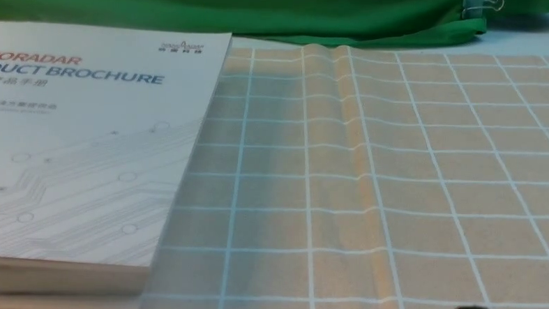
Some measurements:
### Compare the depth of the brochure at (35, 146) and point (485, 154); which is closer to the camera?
Should be the brochure at (35, 146).

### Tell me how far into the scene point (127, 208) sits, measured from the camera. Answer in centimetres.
Depth: 30.4 cm.

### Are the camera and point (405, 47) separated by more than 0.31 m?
Yes

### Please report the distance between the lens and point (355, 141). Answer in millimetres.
438 mm.

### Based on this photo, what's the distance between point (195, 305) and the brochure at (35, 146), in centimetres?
My estimate is 13.0 cm.

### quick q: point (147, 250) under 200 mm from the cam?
No

